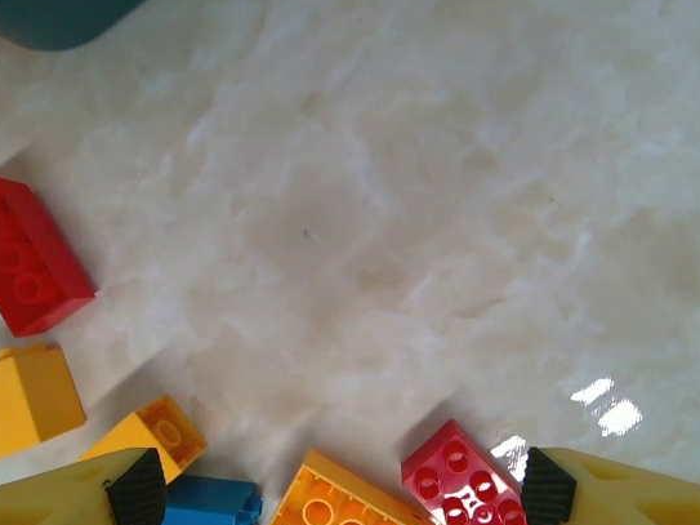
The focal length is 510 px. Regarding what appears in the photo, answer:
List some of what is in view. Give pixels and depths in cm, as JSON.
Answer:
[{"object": "white marbled table", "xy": [419, 185], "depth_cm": 22.4}]

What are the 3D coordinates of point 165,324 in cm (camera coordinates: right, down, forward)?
(-8.5, 2.9, 23.2)

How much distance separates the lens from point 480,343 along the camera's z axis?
22.1 centimetres

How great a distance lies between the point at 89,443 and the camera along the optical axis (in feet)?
0.77

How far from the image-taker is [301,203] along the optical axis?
0.23 m

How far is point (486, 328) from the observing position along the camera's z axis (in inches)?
8.69

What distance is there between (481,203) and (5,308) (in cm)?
21.2

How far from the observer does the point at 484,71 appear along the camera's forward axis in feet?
0.73

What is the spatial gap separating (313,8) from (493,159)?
10.5cm

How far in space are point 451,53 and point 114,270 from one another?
0.596 ft

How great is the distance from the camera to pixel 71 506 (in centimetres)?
6.6

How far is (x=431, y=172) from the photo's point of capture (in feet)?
0.74

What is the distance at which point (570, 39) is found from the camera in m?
0.22

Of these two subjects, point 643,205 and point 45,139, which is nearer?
point 643,205

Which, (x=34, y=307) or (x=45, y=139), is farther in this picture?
(x=45, y=139)

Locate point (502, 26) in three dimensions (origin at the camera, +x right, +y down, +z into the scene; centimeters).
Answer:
(6.6, -10.2, 22.3)

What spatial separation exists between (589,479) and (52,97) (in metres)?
0.27
